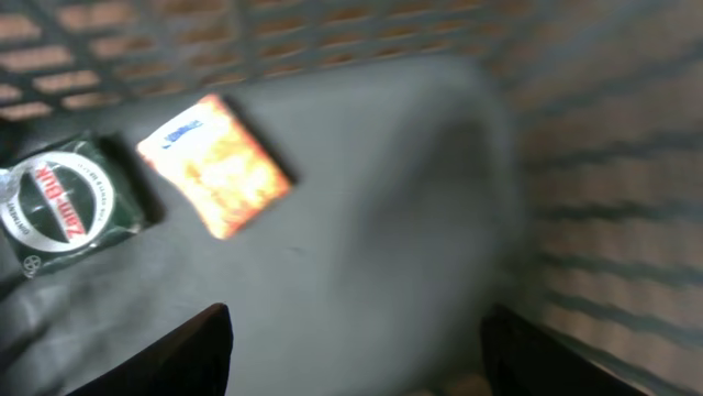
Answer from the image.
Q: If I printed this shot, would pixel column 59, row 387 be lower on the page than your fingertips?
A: yes
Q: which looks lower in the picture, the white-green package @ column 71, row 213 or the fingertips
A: the fingertips
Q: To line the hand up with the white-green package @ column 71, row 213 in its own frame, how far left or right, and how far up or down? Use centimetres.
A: 16.1 cm left / 2.4 cm down
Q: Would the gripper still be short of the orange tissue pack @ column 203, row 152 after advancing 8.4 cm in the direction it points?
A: yes
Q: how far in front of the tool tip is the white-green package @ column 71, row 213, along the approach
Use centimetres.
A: roughly 10.6 cm
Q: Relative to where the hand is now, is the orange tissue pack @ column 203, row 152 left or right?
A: left
